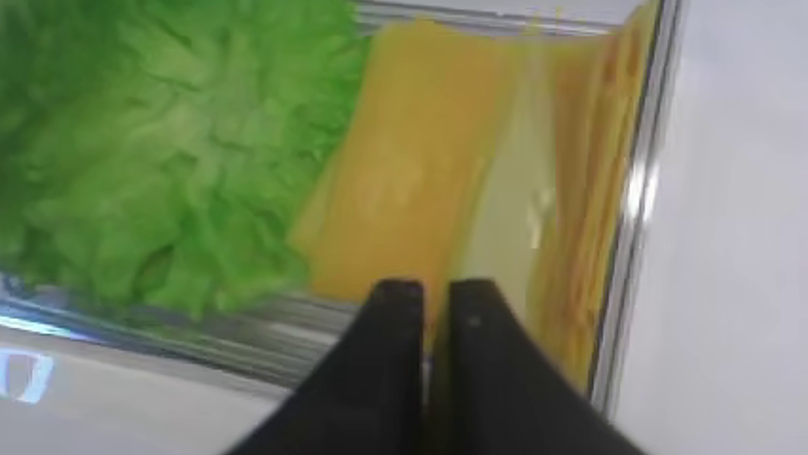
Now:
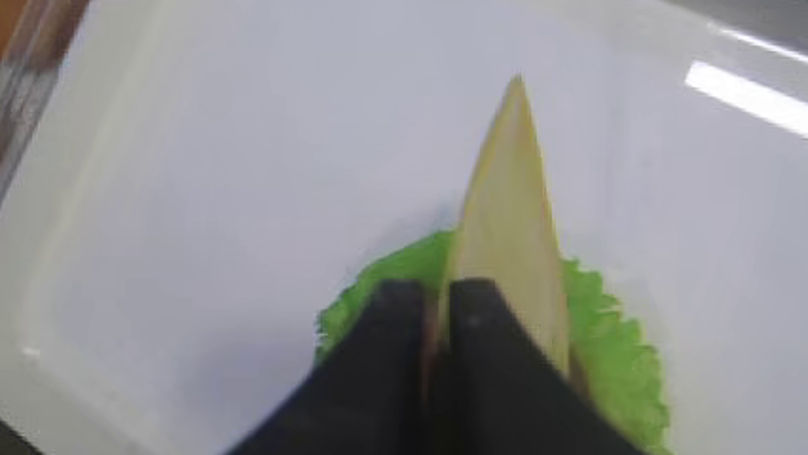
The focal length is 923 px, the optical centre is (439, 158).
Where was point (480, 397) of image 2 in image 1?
on the gripper
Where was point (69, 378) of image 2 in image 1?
out of view
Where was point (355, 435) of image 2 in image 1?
on the gripper
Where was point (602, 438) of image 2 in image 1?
on the gripper
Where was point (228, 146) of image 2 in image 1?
out of view
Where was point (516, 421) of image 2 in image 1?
on the gripper
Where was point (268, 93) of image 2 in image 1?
out of view
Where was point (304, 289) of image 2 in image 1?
out of view
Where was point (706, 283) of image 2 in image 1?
out of view
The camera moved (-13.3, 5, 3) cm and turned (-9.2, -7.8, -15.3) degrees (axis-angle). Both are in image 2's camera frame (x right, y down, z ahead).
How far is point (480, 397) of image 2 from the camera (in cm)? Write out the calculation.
Match in image 1: it moves with the camera, so can't triangulate
Estimated depth ≈ 8.6 cm
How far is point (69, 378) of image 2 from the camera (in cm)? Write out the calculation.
Match in image 1: out of view, so can't triangulate
Estimated depth ≈ 37.0 cm
